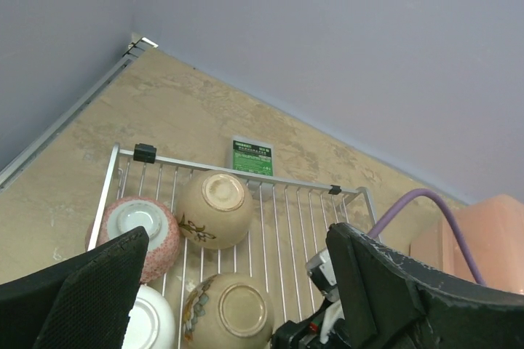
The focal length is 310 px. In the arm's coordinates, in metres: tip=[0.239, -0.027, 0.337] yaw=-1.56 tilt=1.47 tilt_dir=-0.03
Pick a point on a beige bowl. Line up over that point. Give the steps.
Beige bowl: pixel (228, 312)
Where the gripper would land: (170, 326)
Offset right in the picture ≈ 0.058 m
Offset up in the picture ≈ 0.016 m
Picture right, in the arm's axes = (cos(yaw), sin(yaw)) = (cos(-1.56), sin(-1.56)) = (0.011, -1.000)
Picture up, in the arm's axes = (-sin(yaw), cos(yaw)) = (1.000, 0.011)
Move = offset right × picture right + offset up × picture up = 0.058 × (0.011, -1.000) + 0.016 × (1.000, 0.011) = (0.017, -0.058) m
Target = tip + move = (0.239, -0.027) + (0.017, -0.058) = (0.256, -0.085) m
Length of the move = √(0.017² + (-0.058)²) = 0.060 m
Lined up before moving (within 0.02 m)? 0.060 ≥ 0.02, so no
